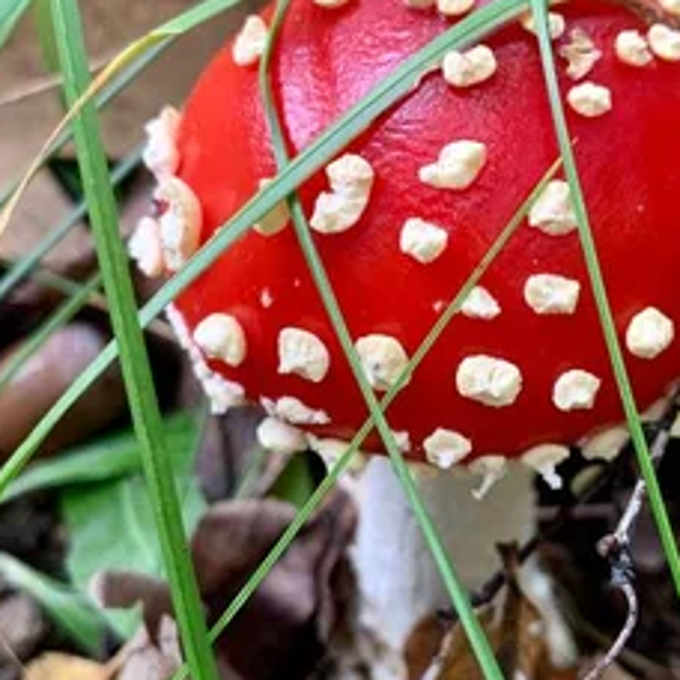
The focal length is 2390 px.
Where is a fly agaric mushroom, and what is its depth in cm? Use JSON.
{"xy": [451, 222], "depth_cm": 24.1}
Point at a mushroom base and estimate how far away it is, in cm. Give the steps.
Location: (410, 556)
Edge pixels: (359, 603), (523, 466)
Apparent span = √((523 - 359)² + (603 - 466)²) = 214 px
Real span ≈ 2.7 cm
Distance from the camera = focal length · real span / apparent span = 2390 · 2.7 / 214 = 30.2 cm
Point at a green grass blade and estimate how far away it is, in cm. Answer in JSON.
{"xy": [141, 371], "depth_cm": 20.8}
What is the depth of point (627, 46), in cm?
25.0
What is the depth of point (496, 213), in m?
0.241
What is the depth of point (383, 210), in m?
0.242
